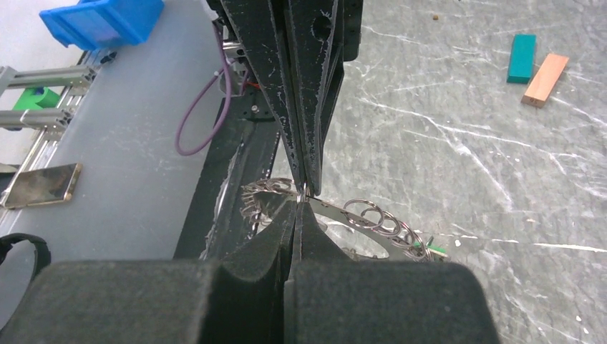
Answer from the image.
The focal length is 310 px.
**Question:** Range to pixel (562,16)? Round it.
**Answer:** 44 centimetres.

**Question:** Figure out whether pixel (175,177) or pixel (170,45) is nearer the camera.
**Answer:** Pixel (175,177).

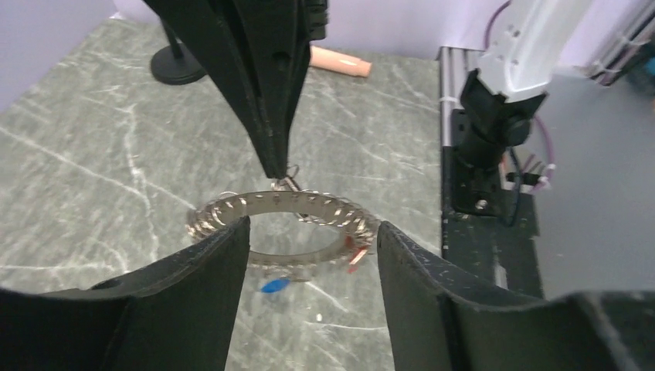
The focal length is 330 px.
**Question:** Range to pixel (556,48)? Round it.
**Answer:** 33 centimetres.

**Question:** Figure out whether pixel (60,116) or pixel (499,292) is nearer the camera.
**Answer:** Pixel (499,292).

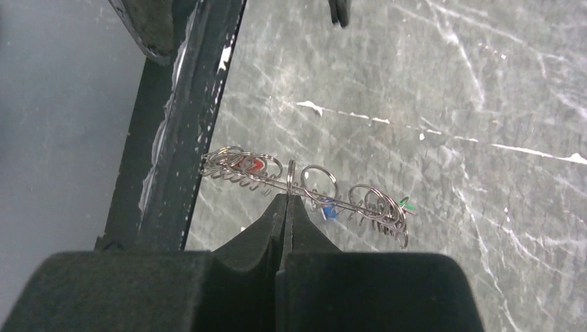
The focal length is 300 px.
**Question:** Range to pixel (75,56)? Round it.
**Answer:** 43 centimetres.

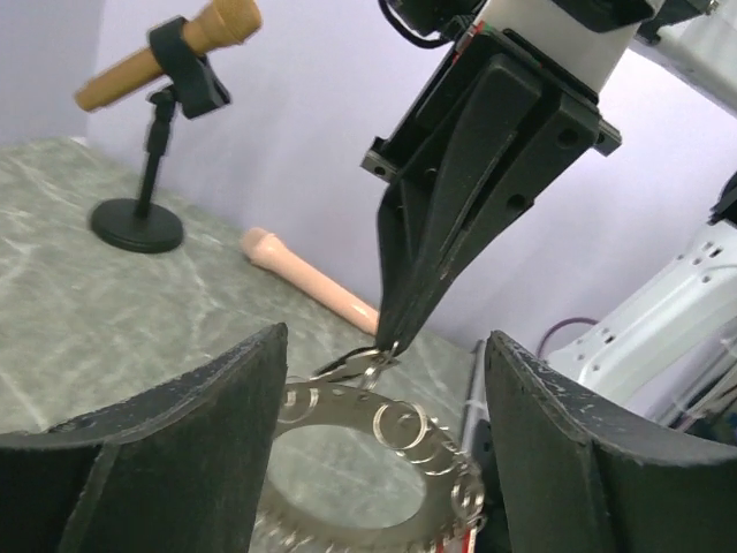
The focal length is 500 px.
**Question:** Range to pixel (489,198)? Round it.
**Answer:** 20 centimetres.

